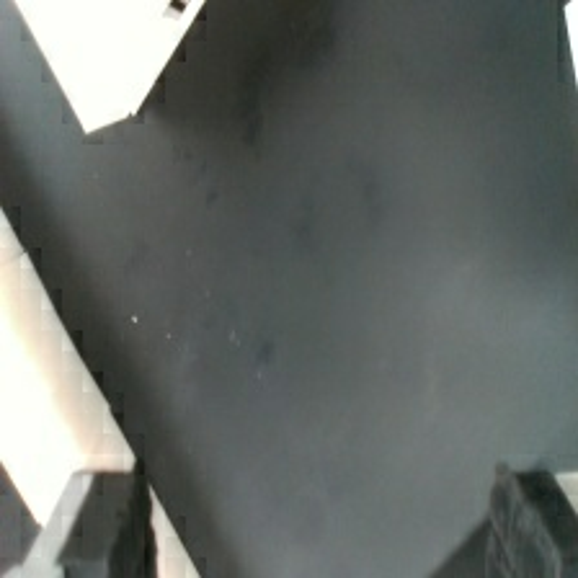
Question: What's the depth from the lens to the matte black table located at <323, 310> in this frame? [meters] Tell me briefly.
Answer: Close to 0.180m.

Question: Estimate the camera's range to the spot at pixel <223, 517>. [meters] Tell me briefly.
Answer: I'd estimate 0.193m.

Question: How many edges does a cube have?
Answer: A cube has twelve edges.

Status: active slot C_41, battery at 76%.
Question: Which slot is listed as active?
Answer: C_41

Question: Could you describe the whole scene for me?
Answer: A dark grey, slightly smudged surface fills most of the view, with a few pale specks on it. Bright white shapes cut in at the upper left, the left side and the right edge. Two dark, blurry gripper fingers poke in at the bottom corners.

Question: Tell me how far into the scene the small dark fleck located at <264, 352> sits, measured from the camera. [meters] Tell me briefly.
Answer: It's roughly 0.181m from the lens.

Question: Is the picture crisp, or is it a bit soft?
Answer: It is soft and rather blurry, with the white areas washed out.

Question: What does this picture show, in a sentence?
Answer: It shows a mostly bare dark grey surface seen from a gripper, with bright white pieces around the edges.

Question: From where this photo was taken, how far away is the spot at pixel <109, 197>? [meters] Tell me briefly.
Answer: Around 0.167m.

